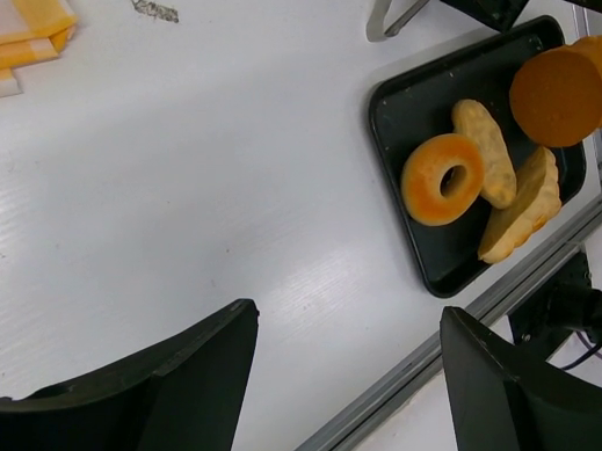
Estimate the real-world distance between the bread at (535, 205) and the doughnut at (435, 196).

0.131 m or so.

Any idea how wide the doughnut at (435, 196) is?

0.097 m, roughly.

